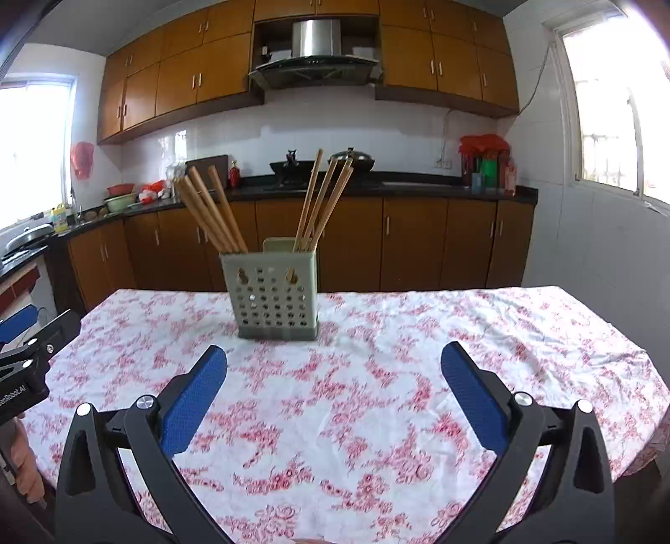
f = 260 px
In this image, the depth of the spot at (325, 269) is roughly 61.7 in.
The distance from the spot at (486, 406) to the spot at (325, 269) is 59.2 in.
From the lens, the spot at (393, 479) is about 6.7 in away.
